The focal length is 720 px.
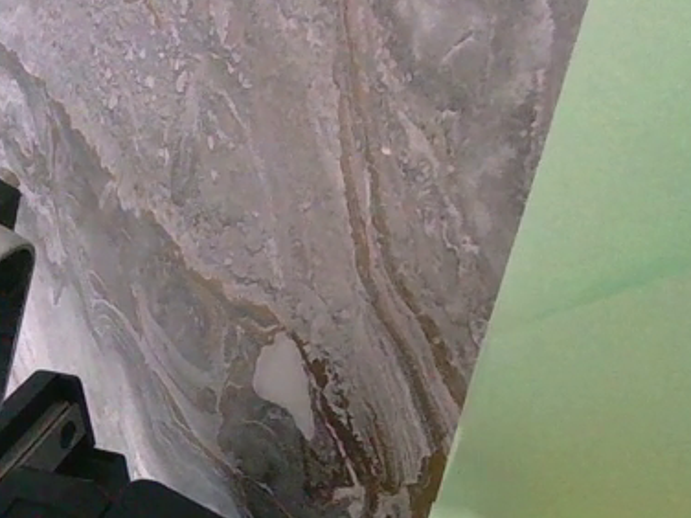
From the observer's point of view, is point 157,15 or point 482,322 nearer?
point 482,322

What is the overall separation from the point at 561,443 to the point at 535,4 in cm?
5.5

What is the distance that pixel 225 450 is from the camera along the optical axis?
0.542 ft

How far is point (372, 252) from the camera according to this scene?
12.1cm

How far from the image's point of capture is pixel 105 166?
0.201m

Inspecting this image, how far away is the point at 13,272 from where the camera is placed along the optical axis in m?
0.088

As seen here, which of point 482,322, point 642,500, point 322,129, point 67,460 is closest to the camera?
point 642,500

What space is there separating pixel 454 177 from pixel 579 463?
0.044m

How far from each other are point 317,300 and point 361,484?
0.035 m

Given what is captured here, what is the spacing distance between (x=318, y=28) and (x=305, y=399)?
68mm

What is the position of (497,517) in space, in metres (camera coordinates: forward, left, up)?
(0.094, -0.020, -0.034)

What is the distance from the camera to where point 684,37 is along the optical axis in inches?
3.15

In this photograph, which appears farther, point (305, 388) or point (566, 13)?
point (305, 388)

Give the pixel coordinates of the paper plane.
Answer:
(679, 324)

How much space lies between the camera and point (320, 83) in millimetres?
127

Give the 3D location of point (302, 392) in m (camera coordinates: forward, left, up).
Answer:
(0.140, 0.009, -0.026)

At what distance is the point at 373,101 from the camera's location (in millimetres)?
117

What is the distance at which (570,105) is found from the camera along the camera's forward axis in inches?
3.51
